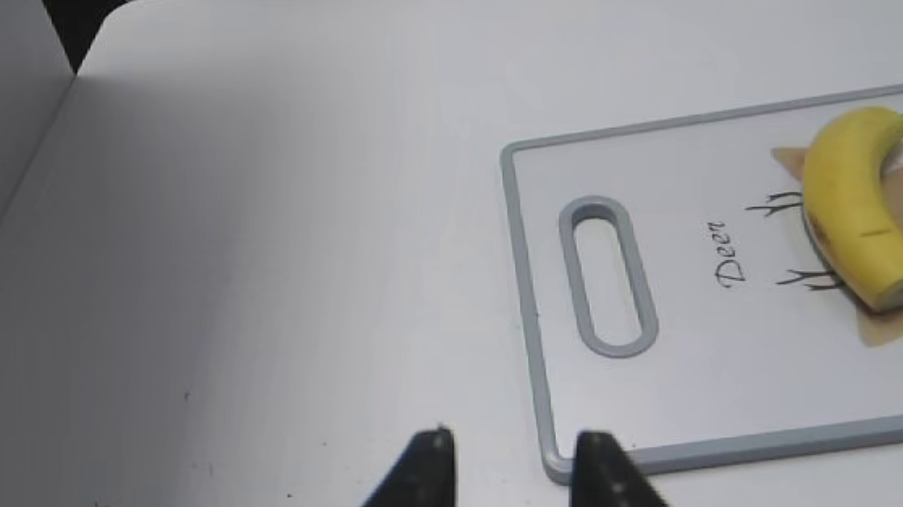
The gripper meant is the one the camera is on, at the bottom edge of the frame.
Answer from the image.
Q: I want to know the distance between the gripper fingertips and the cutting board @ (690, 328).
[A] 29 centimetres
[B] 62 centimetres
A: [A]
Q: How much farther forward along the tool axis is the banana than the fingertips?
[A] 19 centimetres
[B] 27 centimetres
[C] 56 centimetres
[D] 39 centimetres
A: [B]
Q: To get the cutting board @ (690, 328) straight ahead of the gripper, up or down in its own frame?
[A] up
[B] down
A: [B]
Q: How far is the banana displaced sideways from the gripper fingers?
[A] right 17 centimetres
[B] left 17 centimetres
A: [A]
